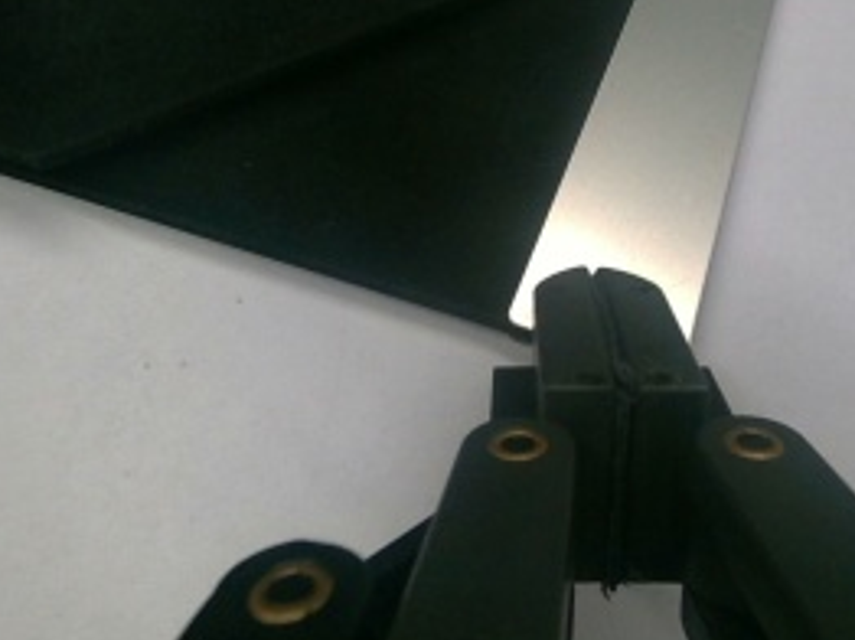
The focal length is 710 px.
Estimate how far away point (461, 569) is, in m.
0.055
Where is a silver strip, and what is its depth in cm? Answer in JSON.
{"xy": [660, 161], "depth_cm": 13.4}
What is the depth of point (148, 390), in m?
0.109
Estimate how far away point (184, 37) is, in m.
0.129
